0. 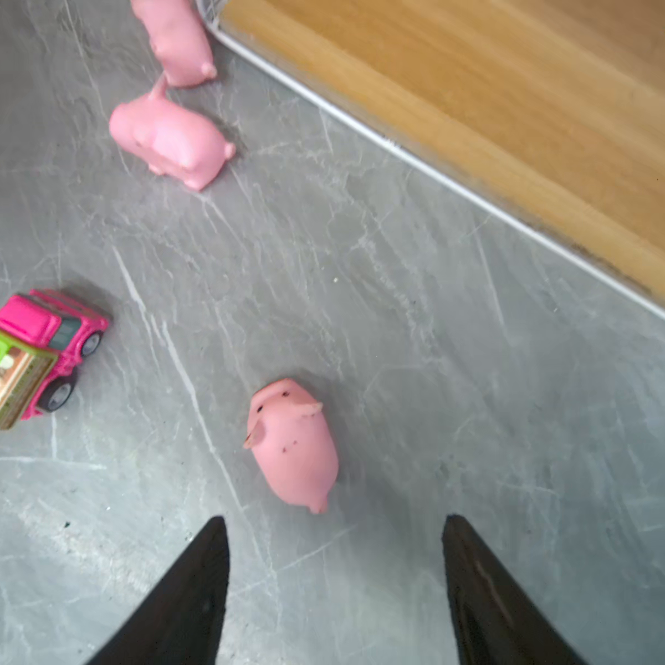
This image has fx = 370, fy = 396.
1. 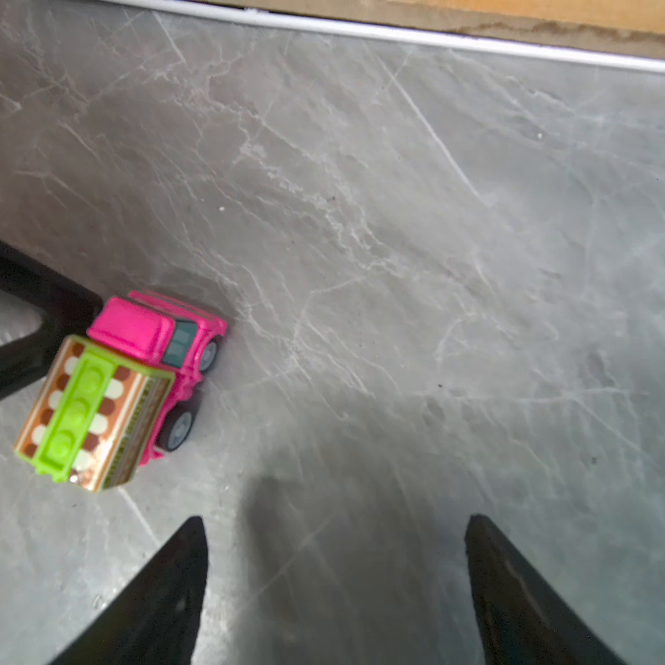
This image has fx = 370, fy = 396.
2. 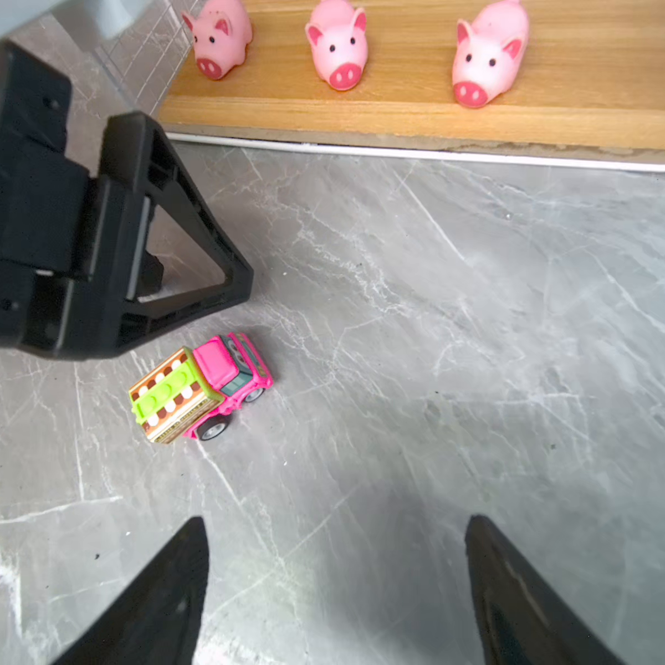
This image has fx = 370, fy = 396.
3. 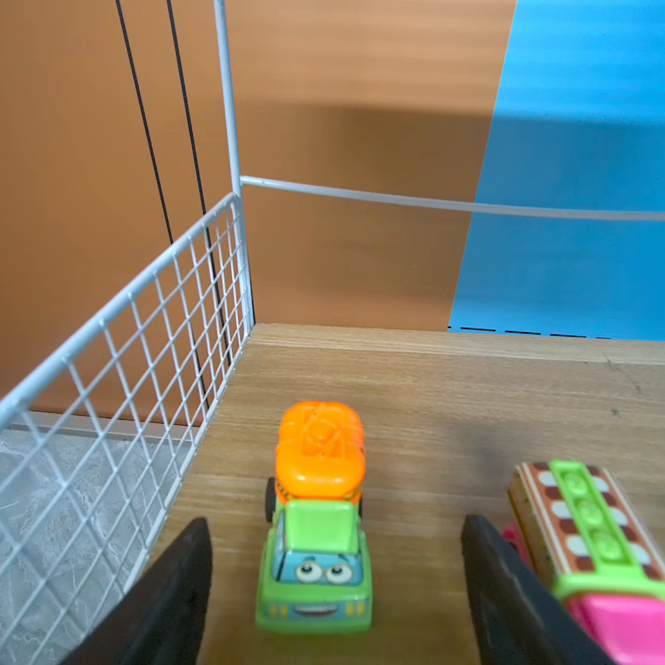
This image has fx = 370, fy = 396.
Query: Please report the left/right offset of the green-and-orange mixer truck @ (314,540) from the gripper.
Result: left: 0.4 centimeters
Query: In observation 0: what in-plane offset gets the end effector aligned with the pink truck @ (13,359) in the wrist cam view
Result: left: 11.1 centimeters and up: 1.8 centimeters
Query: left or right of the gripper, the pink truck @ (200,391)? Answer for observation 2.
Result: left
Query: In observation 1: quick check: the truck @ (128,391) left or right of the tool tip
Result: left
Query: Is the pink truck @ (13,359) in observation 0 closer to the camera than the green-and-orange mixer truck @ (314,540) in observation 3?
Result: no
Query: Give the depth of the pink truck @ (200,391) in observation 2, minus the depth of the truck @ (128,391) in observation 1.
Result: 5.5 centimeters
